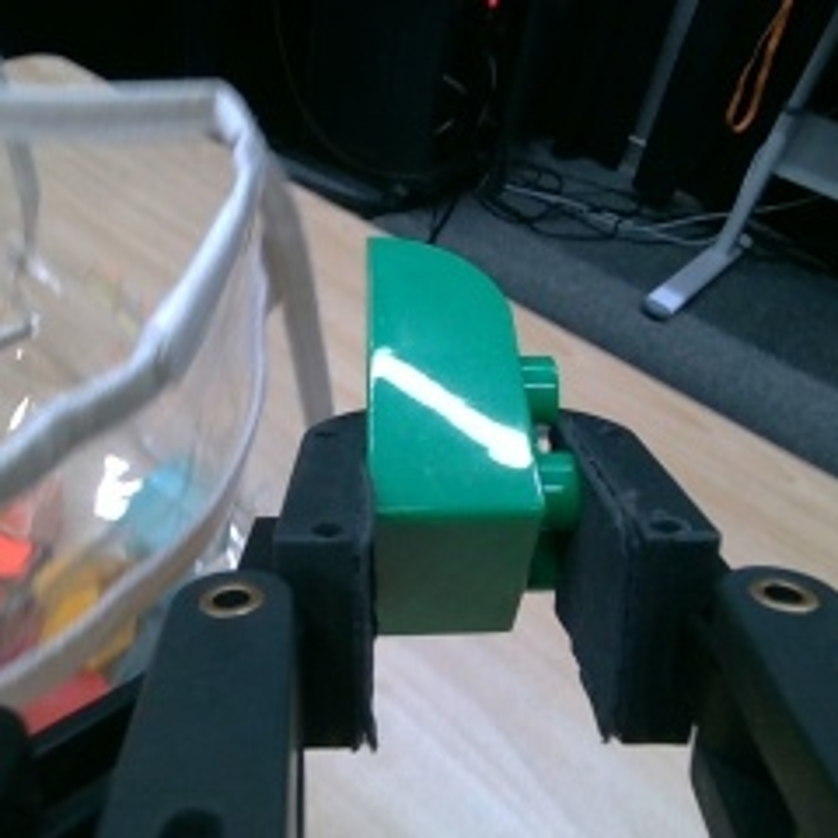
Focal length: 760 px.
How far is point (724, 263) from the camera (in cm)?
178.8
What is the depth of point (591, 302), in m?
1.648
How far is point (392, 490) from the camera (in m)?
0.085
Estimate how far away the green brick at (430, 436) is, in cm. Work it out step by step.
True span ≈ 1.9 cm
Endpoints: (368, 436), (532, 436)
Span in the image = 532 - 368 = 164 px
Distance from the camera = focal length × true span / span in the image = 760 × 1.9 / 164 = 8.8 cm
